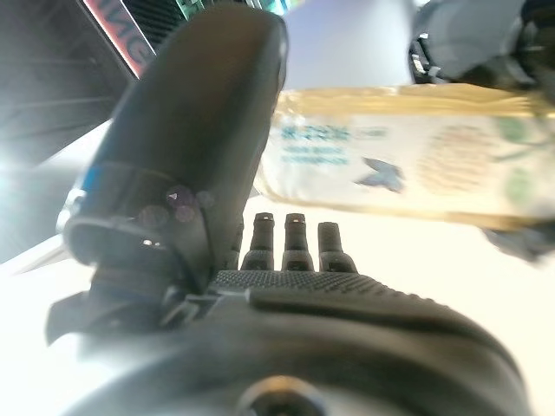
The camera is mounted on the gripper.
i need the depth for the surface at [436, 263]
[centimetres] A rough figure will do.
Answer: 28 centimetres.
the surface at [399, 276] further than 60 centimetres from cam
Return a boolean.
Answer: False
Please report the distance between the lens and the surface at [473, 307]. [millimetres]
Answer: 289 millimetres.
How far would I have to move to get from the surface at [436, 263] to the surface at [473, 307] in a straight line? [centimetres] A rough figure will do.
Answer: 7 centimetres.
